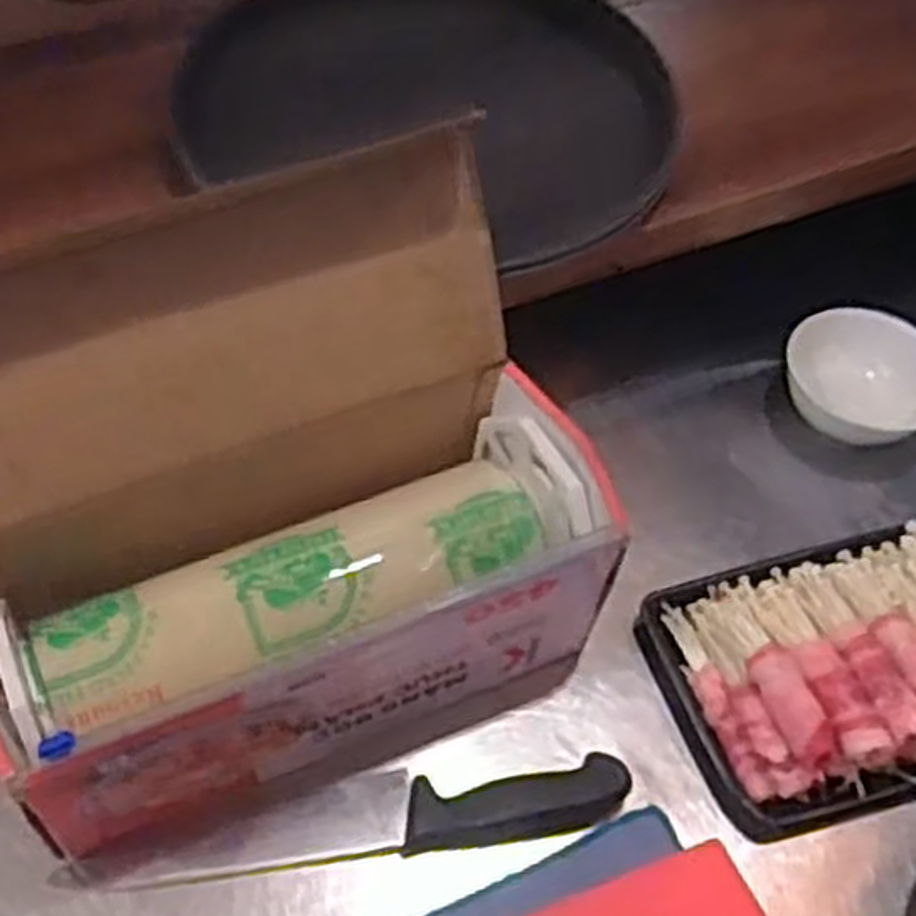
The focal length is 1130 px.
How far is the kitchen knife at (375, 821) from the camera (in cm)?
67.7
